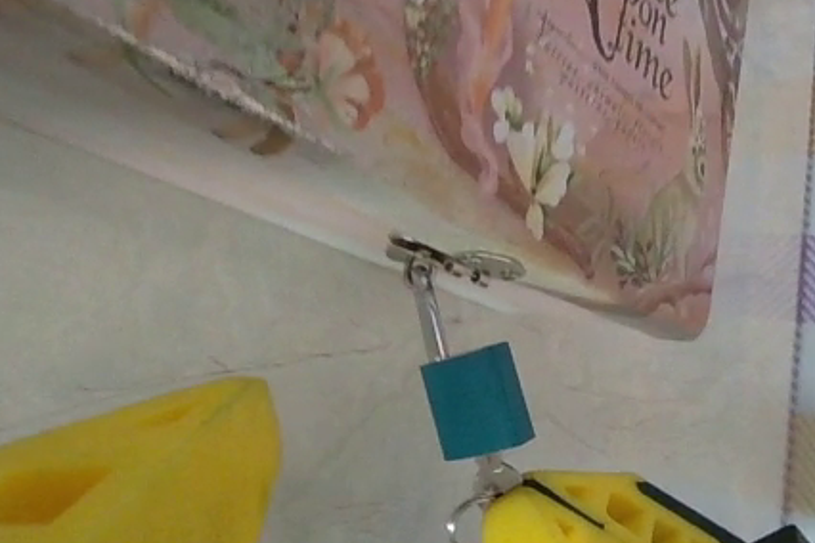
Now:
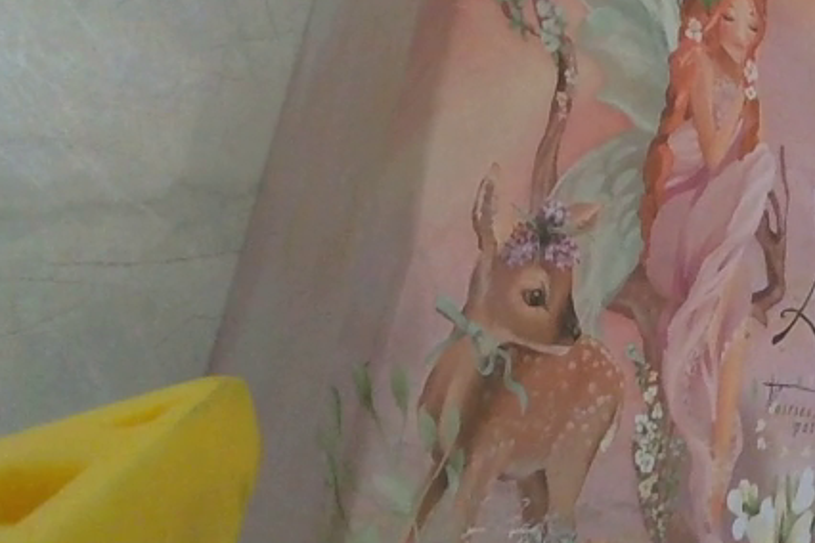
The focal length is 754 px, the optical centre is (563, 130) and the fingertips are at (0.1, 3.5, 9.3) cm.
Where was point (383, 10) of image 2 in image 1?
out of view
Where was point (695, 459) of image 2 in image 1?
[465, 31]
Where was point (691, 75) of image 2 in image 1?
out of view
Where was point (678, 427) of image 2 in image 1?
out of view
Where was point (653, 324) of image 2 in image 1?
out of view
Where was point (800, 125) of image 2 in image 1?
out of view
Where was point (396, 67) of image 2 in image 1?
out of view
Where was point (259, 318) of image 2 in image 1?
out of view
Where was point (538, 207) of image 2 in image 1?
out of view
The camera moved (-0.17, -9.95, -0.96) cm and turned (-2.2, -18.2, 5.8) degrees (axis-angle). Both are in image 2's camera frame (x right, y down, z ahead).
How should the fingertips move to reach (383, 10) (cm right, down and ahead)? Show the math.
Match in image 1: out of view, so can't triangulate
Estimated depth ≈ 15.3 cm
Right of the camera = (x - centre x) · depth / focal length = (383 - 563) · 15.3 / 754 = -3.7 cm
Down from the camera = (y - centre y) · depth / focal length = (10 - 130) · 15.3 / 754 = -2.4 cm
Offset = (right, down, depth) - fingertips = (-3.7, -2.4, 15.3) - (0.1, 3.5, 9.3) = (-3.8, -5.9, 6.0) cm
Between the fingers? no
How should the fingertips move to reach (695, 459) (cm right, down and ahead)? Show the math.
Match in image 1: (465, 31)
Lens distortion: small
Corrected for the turn = (465, 31) rotated by (2.2, 18.2, -5.8) degrees = (695, -1)
Disparity in y = -1 - 459 = -460 px
Pixels from centre = -1 - 130 = -131 px
Depth = (focal length · move down - pixels from centre · move ahead) / disparity = (754 · (-9.95) - (-131) · (-0.96)) / (-460) = (-7502.3 - 125.76) / (-460) = -7628.06 / (-460) = 16.6 cm
Right of the camera = (x - centre x) · depth / focal length = (695 - 563) · 16.6 / 754 = 2.9 cm
Down from the camera = (y - centre y) · depth / focal length = (459 - 130) · 16.6 / 754 = 7.2 cm
Offset = (right, down, depth) - fingertips = (2.9, 7.2, 16.6) - (0.1, 3.5, 9.3) = (2.8, 3.7, 7.3) cm
Between the fingers? no
